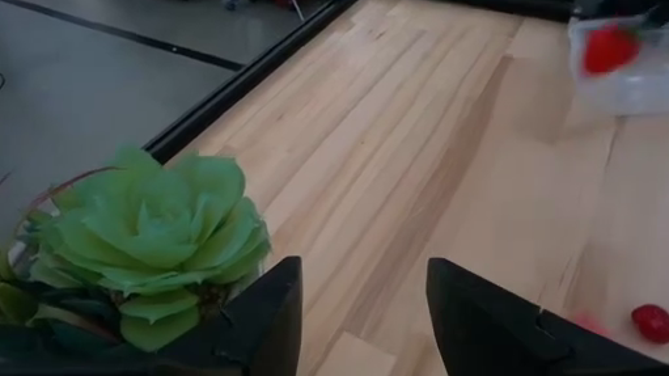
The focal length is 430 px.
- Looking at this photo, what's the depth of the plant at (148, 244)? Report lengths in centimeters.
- Approximately 16.6 centimeters.
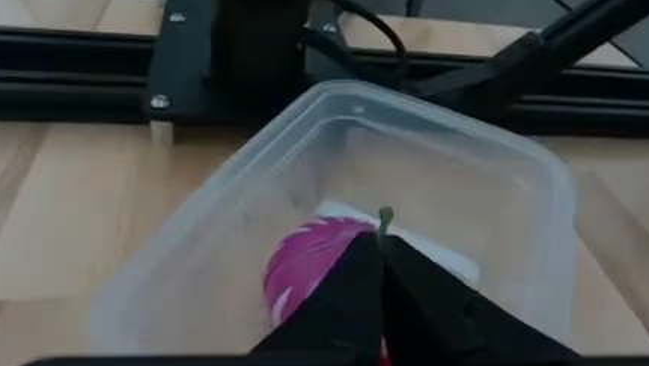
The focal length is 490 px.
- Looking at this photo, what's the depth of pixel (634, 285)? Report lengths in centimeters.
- Approximately 23.6 centimeters.
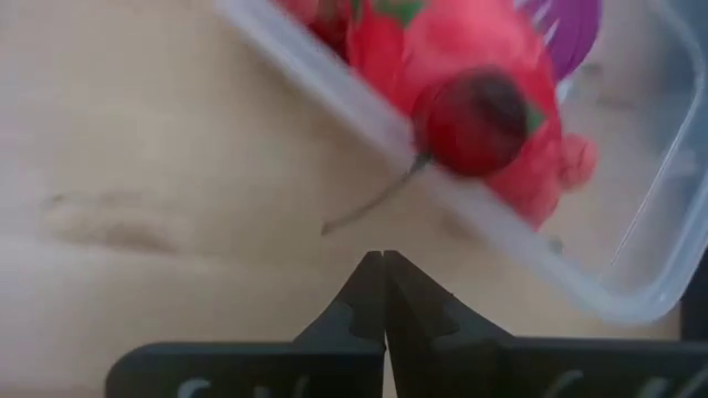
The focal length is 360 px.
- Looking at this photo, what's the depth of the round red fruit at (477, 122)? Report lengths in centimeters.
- Approximately 7.0 centimeters.
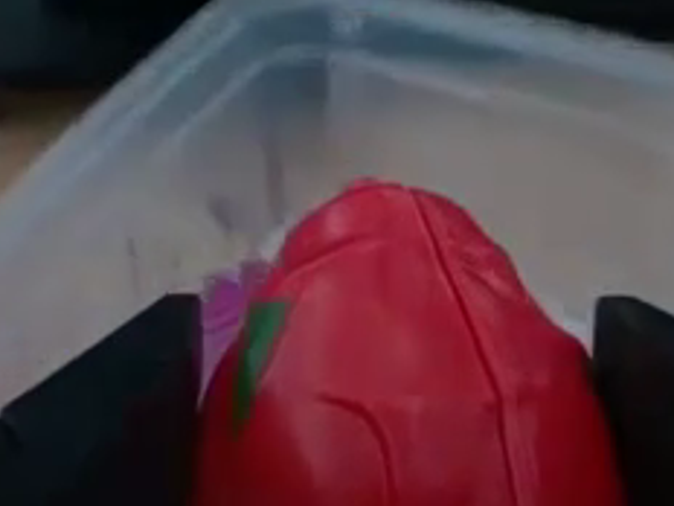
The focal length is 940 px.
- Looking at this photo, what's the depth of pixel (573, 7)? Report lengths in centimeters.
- Approximately 28.5 centimeters.
